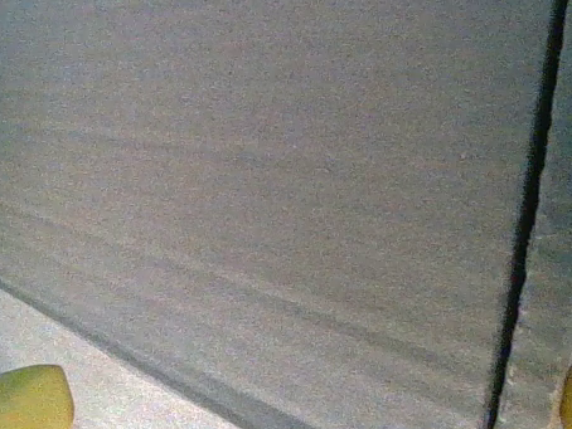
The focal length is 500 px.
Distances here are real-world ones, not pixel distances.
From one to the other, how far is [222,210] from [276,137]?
0.030 metres

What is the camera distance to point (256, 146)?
0.141 metres

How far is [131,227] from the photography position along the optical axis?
18.0 centimetres

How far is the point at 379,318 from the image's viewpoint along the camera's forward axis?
4.62 inches

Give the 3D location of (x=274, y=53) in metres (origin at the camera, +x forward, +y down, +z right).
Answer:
(0.136, -0.045, -0.003)

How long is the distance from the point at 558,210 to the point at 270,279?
7.6 centimetres

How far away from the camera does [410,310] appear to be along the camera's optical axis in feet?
0.366

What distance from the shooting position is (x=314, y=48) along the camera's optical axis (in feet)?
0.415

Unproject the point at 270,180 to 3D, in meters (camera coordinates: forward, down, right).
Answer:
(0.138, -0.009, -0.004)

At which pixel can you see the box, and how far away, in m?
(256, 126), 0.141 m

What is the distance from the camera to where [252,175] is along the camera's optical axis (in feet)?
0.467

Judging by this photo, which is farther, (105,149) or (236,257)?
(105,149)

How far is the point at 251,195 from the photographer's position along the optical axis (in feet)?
0.469

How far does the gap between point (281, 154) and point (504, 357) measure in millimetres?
74

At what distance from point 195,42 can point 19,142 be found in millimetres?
104

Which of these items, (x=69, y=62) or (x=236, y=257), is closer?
(x=236, y=257)

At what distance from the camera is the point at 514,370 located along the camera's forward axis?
0.097 metres

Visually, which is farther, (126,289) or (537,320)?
(126,289)
